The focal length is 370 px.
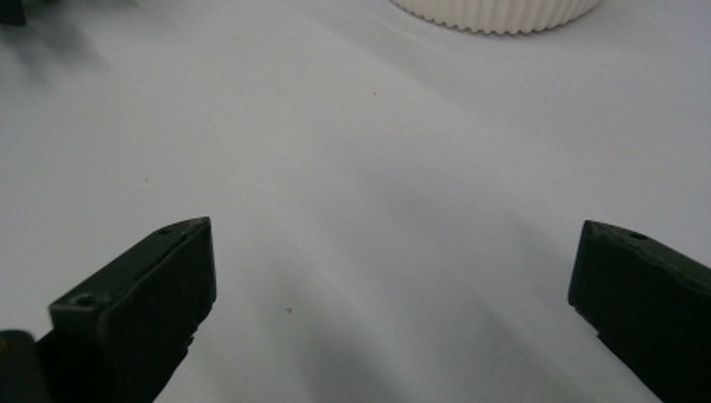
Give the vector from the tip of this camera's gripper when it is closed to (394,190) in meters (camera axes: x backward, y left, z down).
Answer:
(-0.039, -0.008, -0.011)

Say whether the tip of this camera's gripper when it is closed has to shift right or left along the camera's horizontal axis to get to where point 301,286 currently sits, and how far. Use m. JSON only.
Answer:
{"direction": "left", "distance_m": 0.028}

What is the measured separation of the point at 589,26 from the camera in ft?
0.658

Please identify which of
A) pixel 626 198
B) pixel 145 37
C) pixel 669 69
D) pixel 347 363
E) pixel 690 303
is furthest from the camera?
pixel 145 37

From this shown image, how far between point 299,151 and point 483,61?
0.361 feet

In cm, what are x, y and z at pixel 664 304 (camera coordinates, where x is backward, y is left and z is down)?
(-6.6, -5.6, 1.9)

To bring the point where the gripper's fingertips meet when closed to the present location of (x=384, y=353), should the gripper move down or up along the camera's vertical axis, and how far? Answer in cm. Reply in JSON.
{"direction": "down", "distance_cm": 4.1}

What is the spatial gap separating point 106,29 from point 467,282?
30.6 cm

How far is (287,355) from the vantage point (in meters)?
0.118

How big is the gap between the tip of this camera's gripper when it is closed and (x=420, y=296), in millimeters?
31

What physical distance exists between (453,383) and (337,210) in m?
0.074

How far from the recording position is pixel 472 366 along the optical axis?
0.110m

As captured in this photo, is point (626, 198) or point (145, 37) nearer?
point (626, 198)

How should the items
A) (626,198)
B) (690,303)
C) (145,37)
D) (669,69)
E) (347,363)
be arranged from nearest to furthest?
(690,303) → (347,363) → (626,198) → (669,69) → (145,37)

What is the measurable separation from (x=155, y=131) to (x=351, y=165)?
11.1cm

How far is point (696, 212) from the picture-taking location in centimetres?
13.0

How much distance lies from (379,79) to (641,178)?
0.410 ft

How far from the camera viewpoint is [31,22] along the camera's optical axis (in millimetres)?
288

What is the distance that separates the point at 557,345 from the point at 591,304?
0.034 metres

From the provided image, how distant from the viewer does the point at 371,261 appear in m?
0.134

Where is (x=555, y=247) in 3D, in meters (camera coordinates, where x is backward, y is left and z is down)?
(-0.128, -0.071, 0.016)

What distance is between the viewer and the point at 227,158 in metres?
0.174

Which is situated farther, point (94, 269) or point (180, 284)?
point (94, 269)

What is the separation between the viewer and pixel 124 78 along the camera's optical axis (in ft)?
0.743

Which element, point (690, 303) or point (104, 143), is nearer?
point (690, 303)

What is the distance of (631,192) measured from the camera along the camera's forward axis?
138 millimetres

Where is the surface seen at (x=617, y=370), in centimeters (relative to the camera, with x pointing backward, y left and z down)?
(-10.5, -7.6, 4.9)
